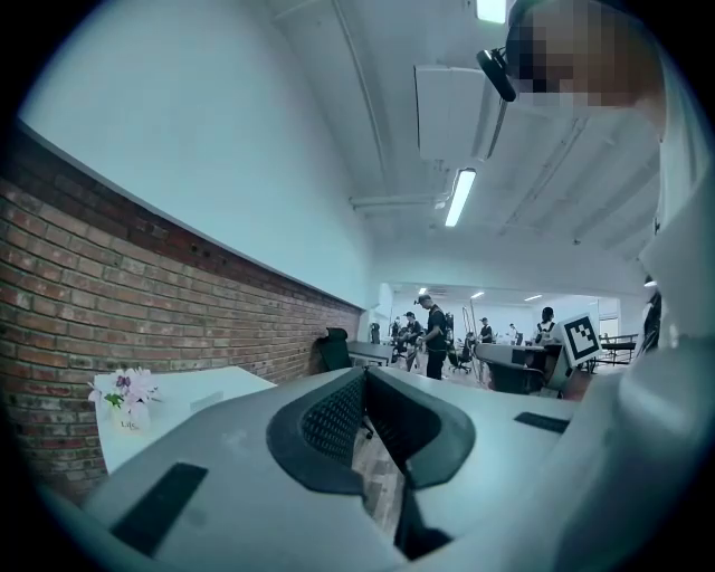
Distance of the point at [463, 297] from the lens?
About 197.4 inches
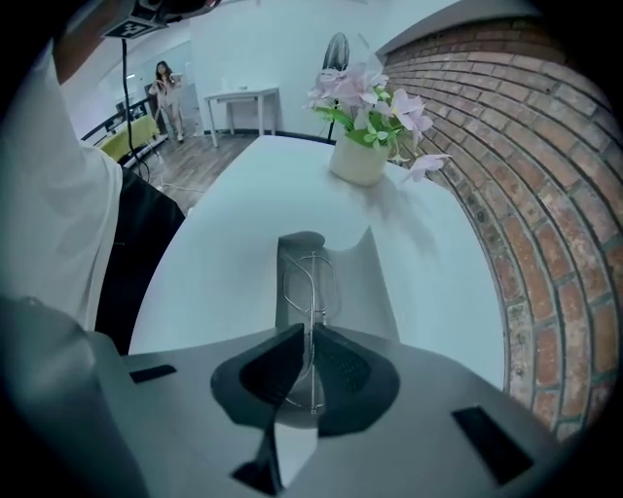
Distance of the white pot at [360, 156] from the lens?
About 8.5 inches
